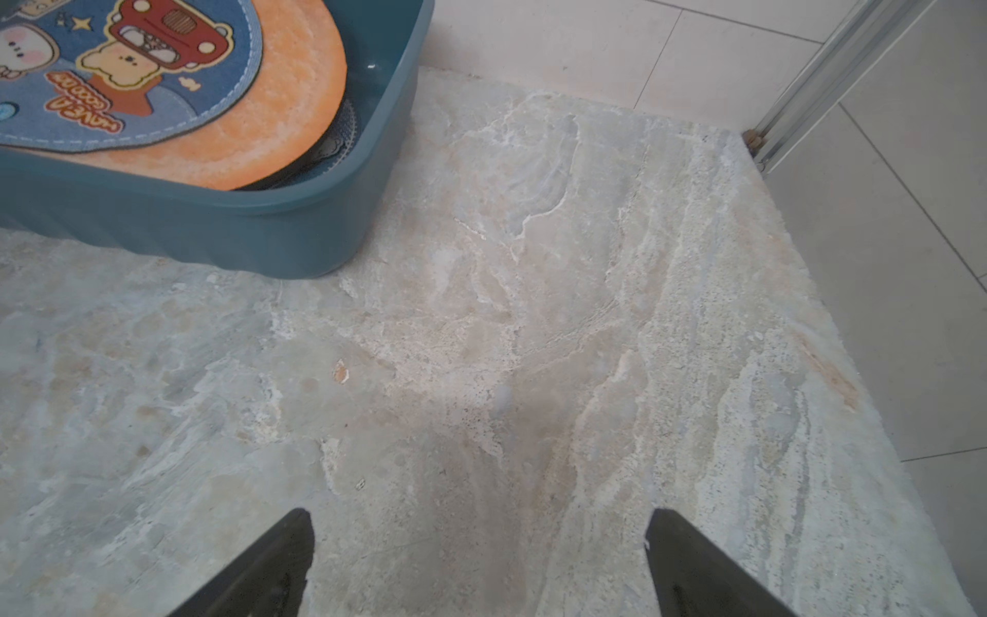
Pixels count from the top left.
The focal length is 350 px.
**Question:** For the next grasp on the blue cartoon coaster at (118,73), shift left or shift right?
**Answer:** Left

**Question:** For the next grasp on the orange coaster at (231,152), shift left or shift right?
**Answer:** Left

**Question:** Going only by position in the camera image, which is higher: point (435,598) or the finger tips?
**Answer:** The finger tips

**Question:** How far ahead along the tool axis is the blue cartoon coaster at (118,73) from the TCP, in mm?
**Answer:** 181 millimetres

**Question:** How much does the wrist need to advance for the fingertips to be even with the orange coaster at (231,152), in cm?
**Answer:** 16.3 centimetres

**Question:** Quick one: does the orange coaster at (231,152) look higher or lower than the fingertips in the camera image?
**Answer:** Higher

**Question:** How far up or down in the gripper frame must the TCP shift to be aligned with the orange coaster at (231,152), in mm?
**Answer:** Up by 80 millimetres

